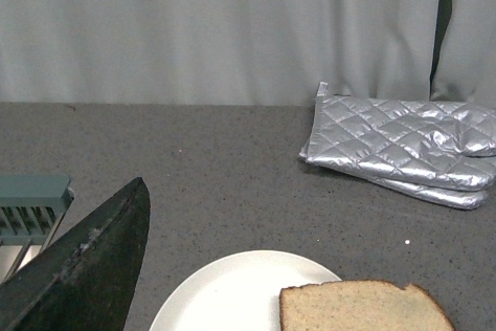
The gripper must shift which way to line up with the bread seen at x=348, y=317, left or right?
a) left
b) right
b)
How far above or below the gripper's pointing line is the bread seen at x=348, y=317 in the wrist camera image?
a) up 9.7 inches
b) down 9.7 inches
b)
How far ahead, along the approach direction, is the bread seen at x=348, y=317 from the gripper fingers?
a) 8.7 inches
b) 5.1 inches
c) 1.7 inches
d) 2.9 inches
b)
